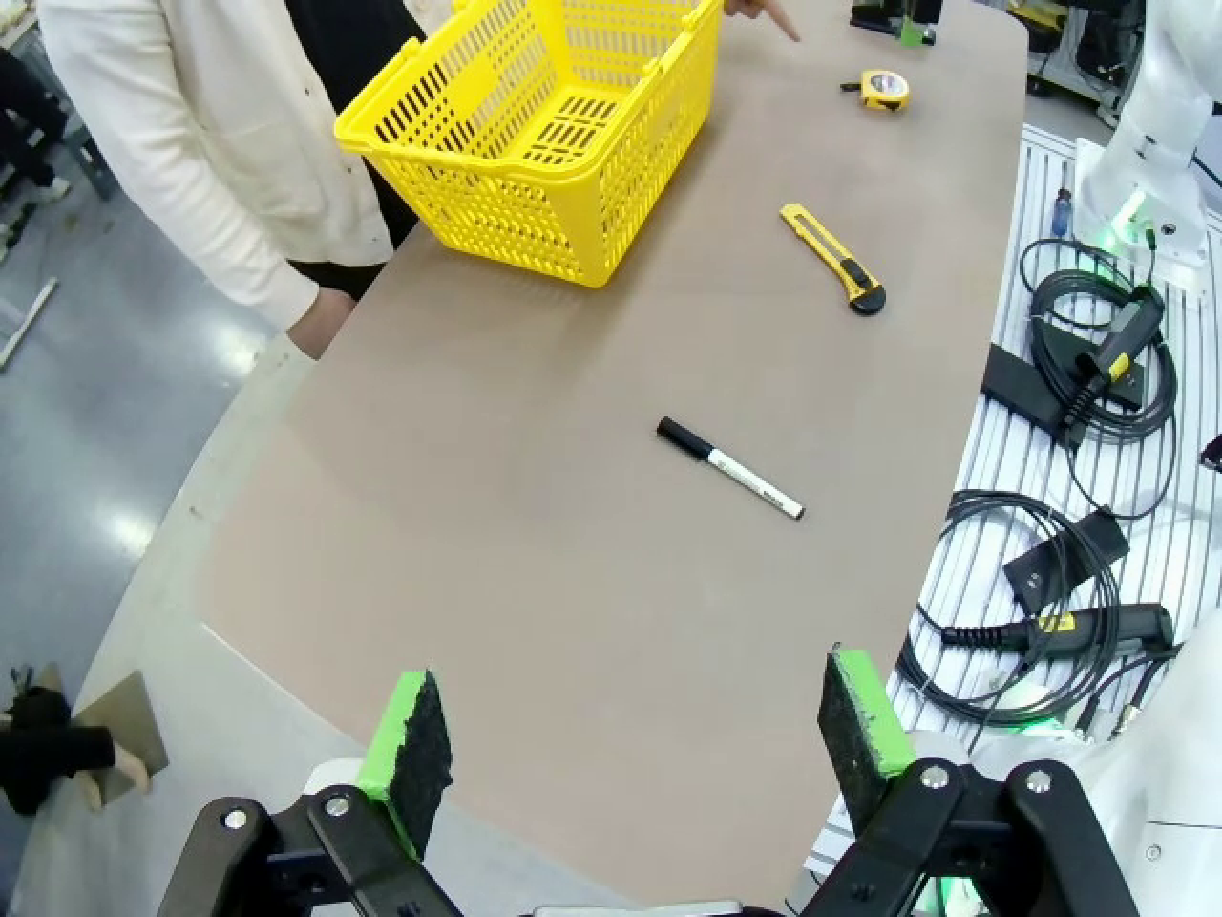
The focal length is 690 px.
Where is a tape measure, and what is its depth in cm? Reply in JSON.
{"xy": [884, 90], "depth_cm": 67.9}
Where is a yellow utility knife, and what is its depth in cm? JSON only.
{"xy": [867, 297], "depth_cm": 57.8}
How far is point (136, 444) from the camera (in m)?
1.834
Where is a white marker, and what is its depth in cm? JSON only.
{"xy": [673, 430], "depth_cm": 55.7}
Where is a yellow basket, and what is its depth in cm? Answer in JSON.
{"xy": [537, 125], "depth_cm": 73.1}
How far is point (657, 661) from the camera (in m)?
0.498
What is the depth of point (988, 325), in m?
0.562
